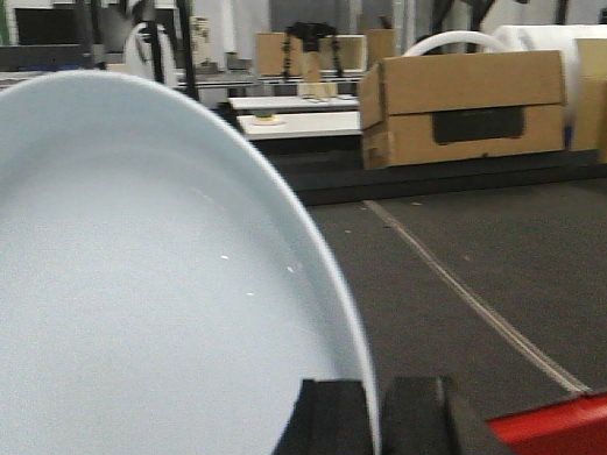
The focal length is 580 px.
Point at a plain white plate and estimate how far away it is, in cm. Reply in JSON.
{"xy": [175, 296], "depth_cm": 17.5}
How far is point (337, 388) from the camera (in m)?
0.106
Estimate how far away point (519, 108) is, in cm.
148.0
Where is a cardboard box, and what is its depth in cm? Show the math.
Position in the image: (444, 107)
Edges: (457, 55), (467, 158)
Apparent size = sqrt((467 - 457)**2 + (158 - 55)**2) = 103 px
Real size ~ 25.4 cm
Distance = focal length * real size / apparent size = 580 * 25.4 / 103 = 143.0 cm
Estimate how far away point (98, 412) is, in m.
0.174
